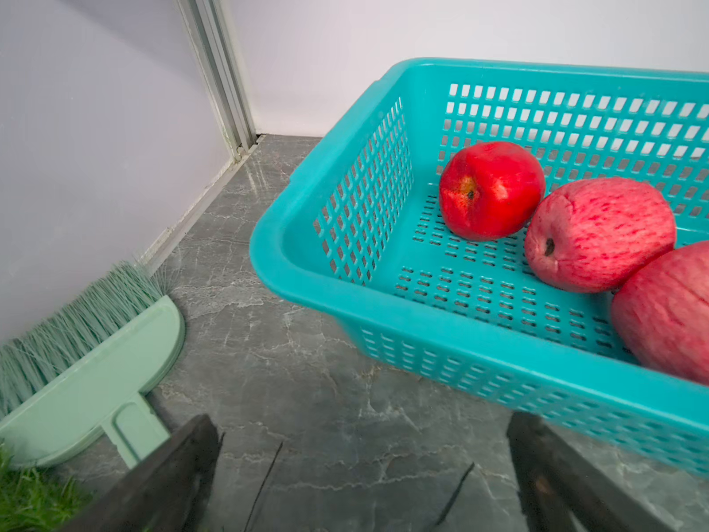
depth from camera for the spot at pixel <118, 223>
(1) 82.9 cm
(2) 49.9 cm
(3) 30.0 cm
3
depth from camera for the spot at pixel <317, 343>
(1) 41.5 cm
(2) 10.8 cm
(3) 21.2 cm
3
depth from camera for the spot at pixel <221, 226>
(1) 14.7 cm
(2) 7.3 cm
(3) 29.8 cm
3
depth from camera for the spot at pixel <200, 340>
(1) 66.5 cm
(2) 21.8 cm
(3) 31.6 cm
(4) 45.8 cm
2
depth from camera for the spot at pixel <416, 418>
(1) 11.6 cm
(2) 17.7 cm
2
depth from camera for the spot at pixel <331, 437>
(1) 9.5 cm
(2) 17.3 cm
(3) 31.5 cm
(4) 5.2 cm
2
